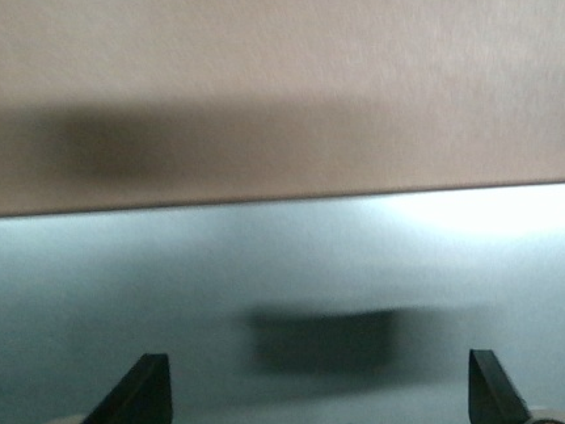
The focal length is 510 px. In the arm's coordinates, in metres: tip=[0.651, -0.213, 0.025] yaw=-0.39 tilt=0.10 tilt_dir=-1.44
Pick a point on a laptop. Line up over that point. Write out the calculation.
Laptop: pixel (307, 318)
Where the gripper would land: (322, 325)
Offset right in the image ≈ -0.006 m
Offset up in the image ≈ 0.004 m
Image right, in the arm's axes = (cos(yaw), sin(yaw)) = (cos(-0.39), sin(-0.39)) = (0.925, -0.380)
Image up, in the arm's axes = (-sin(yaw), cos(yaw)) = (0.380, 0.925)
Move = offset right × image right + offset up × image up = -0.006 × (0.925, -0.380) + 0.004 × (0.380, 0.925) = (-0.004, 0.006) m
Goal = tip + move = (0.651, -0.213) + (-0.004, 0.006) = (0.647, -0.207) m
Length of the move = √((-0.004)² + 0.006²) = 0.007 m
Lined up to begin with (within 0.02 m)? 0.007 < 0.02, so yes
